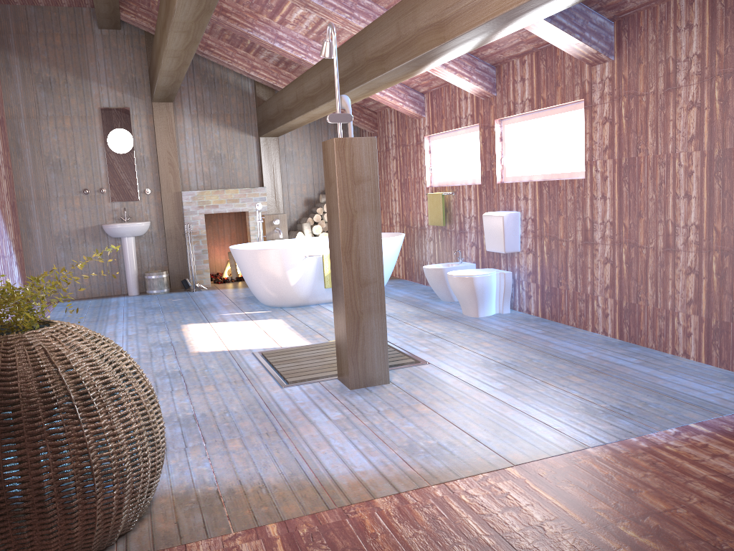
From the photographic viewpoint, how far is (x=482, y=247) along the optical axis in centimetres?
631

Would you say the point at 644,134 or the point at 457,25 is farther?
the point at 644,134

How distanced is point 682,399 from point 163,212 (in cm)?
686

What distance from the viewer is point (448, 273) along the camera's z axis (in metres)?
5.68

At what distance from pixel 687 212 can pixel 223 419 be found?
9.89ft

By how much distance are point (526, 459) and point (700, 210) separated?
2084mm

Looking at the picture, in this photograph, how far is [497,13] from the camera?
3.12m

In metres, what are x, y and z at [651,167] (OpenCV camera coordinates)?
(1.85, -0.70, 4.14)

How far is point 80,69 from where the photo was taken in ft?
26.2

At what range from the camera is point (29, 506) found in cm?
194

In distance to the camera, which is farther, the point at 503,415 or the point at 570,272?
the point at 570,272

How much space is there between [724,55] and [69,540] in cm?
392

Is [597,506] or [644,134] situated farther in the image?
[644,134]

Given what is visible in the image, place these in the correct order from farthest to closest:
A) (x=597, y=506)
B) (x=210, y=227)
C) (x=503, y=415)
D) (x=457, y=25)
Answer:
1. (x=210, y=227)
2. (x=457, y=25)
3. (x=503, y=415)
4. (x=597, y=506)

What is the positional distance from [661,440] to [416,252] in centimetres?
518

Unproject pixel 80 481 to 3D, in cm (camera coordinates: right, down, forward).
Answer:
(-91, 65, 203)

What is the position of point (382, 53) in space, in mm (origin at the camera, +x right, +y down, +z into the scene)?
(109, -1570, 4499)

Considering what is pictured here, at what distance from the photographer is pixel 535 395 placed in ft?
11.5

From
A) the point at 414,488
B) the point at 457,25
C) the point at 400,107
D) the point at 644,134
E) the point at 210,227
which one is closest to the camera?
the point at 414,488

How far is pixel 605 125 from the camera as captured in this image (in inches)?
177

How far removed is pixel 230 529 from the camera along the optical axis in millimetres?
2283

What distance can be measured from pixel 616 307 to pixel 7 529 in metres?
3.96

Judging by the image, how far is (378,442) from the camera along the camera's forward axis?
2987 mm
